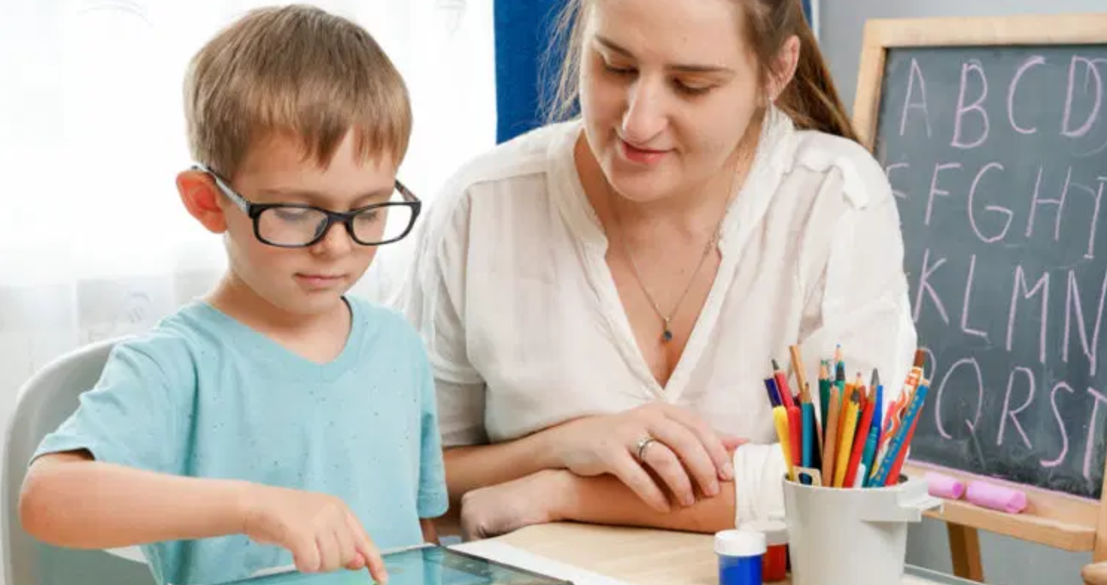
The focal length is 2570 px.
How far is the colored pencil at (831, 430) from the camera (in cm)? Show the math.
Edge pixels: (836, 387), (825, 486)
True size parallel to the image plane ≈ 6.8 cm
Size in the image = sqrt((836 - 825)^2 + (486 - 387)^2) = 100 px
Depth = focal length * true size / size in the image = 2570 * 6.8 / 100 = 174.8 cm
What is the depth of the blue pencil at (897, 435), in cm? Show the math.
Edge pixels: (927, 380), (874, 487)
True size parallel to the image plane ≈ 8.3 cm
Size in the image = sqrt((927 - 874)^2 + (487 - 380)^2) = 119 px
Depth = focal length * true size / size in the image = 2570 * 8.3 / 119 = 179.3 cm
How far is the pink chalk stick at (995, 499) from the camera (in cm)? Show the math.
Edge pixels: (965, 490), (1027, 504)
True size parallel to the image plane ≈ 6.5 cm
Size in the image = sqrt((1027 - 965)^2 + (504 - 490)^2) = 64 px
Depth = focal length * true size / size in the image = 2570 * 6.5 / 64 = 261.0 cm
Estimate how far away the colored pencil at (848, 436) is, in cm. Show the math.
Edge pixels: (854, 384), (839, 487)
True size parallel to the image plane ≈ 7.2 cm
Size in the image = sqrt((854 - 839)^2 + (487 - 384)^2) = 104 px
Depth = focal length * true size / size in the image = 2570 * 7.2 / 104 = 177.9 cm
